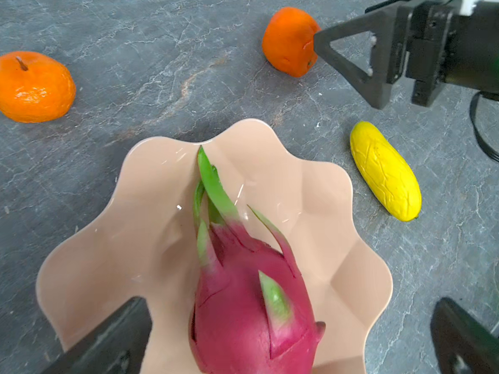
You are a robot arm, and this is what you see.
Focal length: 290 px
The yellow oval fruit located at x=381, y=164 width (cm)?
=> To grasp the yellow oval fruit located at x=381, y=164, the gripper must open about 4.9 centimetres.
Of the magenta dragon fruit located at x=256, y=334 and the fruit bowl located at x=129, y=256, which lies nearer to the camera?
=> Of the two, the magenta dragon fruit located at x=256, y=334 and the fruit bowl located at x=129, y=256, the one nearest the camera is the magenta dragon fruit.
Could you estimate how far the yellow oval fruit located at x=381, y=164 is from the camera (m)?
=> Measured from the camera, the yellow oval fruit located at x=381, y=164 is 0.328 metres away.
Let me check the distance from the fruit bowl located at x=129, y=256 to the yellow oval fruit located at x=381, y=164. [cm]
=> In the real scene, the fruit bowl located at x=129, y=256 and the yellow oval fruit located at x=381, y=164 are separated by 26.3 centimetres, point to point.
